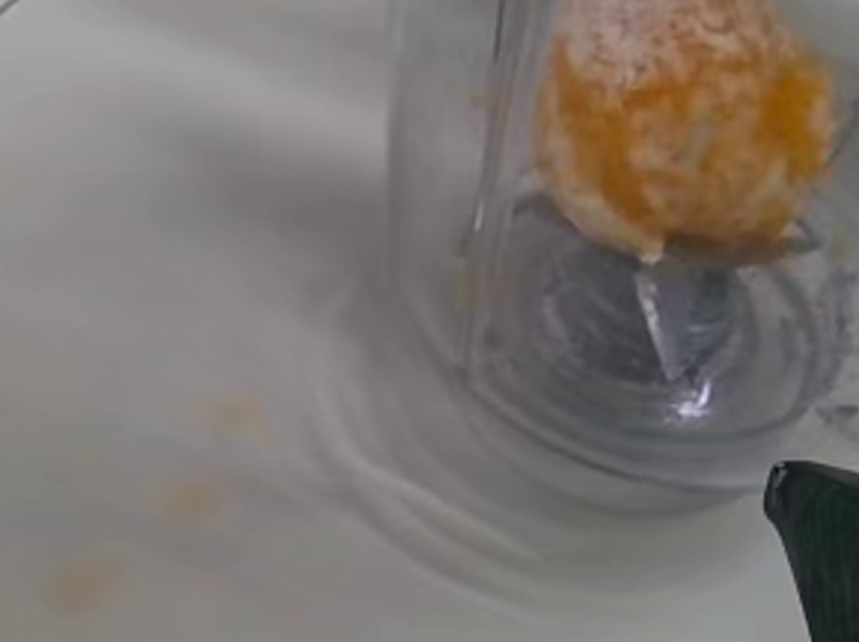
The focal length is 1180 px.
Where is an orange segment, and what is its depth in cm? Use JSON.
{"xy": [685, 102], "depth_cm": 19.6}
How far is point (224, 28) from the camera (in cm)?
31.9
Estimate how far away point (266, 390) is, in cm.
24.4
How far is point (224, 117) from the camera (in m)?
0.296
